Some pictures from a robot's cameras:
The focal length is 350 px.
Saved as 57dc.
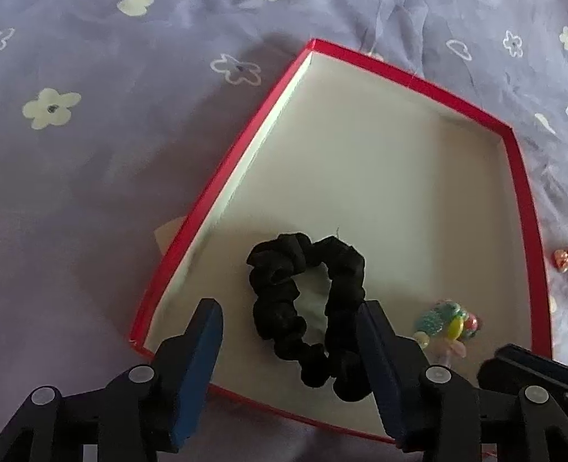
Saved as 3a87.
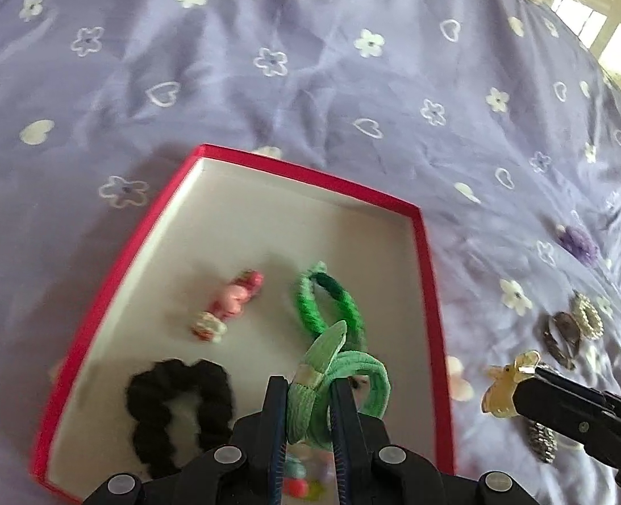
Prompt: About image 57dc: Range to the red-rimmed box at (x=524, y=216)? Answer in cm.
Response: The distance from the camera to the red-rimmed box at (x=524, y=216) is 22.2 centimetres.

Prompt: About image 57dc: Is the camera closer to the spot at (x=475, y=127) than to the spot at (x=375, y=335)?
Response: no

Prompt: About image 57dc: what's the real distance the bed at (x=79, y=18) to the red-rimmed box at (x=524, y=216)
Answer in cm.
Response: The Euclidean distance from the bed at (x=79, y=18) to the red-rimmed box at (x=524, y=216) measures 42.5 centimetres.

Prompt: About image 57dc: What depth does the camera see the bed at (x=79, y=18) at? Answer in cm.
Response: The estimated depth of the bed at (x=79, y=18) from the camera is 24.2 centimetres.

